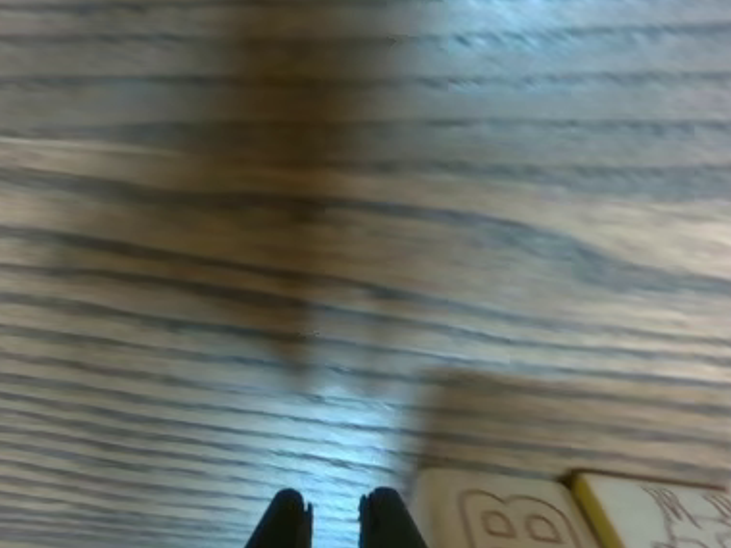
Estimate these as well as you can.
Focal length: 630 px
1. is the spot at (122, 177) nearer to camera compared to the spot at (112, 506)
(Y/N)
Y
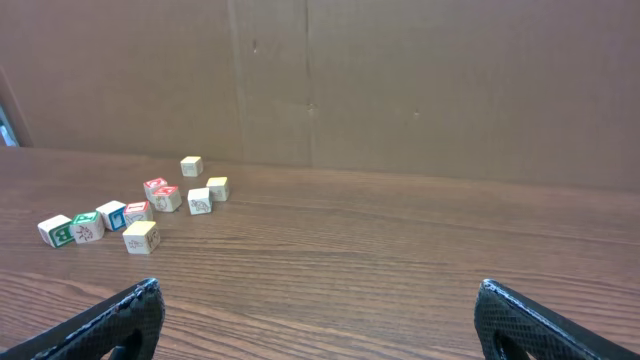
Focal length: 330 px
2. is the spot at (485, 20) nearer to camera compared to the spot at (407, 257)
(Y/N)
N
